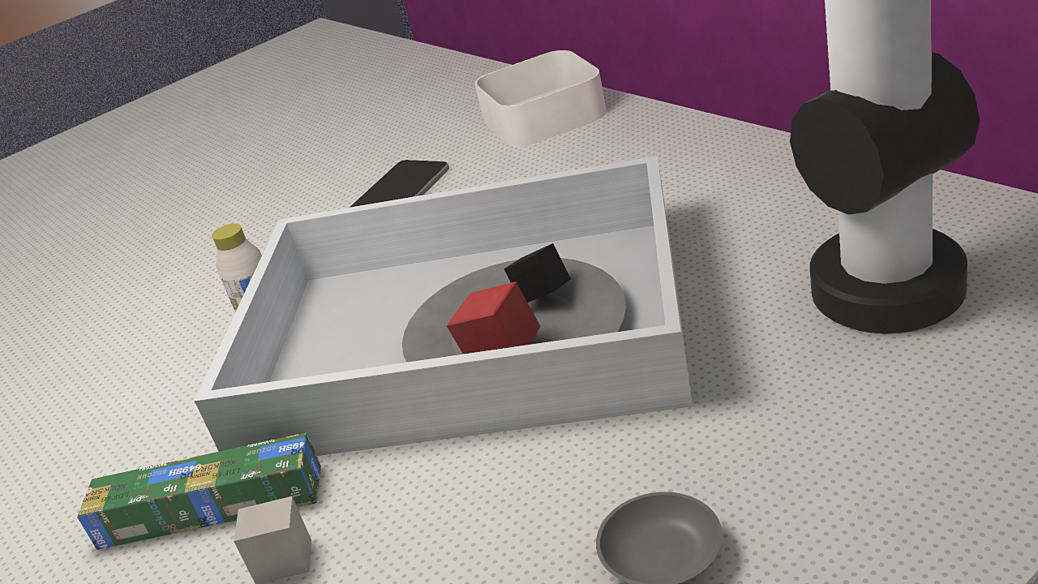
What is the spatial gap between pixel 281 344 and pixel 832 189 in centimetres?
54.1

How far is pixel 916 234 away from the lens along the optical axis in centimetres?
86.2

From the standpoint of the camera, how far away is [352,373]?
2.848ft

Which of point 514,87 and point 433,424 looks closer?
point 433,424

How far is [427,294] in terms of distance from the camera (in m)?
1.08

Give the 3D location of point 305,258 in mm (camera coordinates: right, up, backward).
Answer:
(-228, 36, -1145)

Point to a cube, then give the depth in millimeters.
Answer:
[538, 272], 985 millimeters

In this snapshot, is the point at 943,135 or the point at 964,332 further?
the point at 964,332

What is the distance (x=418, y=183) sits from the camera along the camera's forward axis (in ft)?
4.23

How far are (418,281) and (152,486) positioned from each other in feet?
1.16

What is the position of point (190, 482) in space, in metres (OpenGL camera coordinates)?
(-0.261, -0.151, -0.854)

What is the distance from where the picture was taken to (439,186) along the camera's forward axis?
1289 millimetres

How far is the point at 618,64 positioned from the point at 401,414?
95.7 cm

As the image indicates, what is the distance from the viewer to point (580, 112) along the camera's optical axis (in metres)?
1.33

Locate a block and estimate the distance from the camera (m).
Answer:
(494, 320), 0.905 m

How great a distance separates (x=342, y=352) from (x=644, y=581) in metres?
0.42

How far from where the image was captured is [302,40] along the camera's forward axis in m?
1.88

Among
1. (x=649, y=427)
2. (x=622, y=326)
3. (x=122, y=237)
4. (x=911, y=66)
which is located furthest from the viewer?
(x=122, y=237)

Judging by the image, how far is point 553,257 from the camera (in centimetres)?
100.3
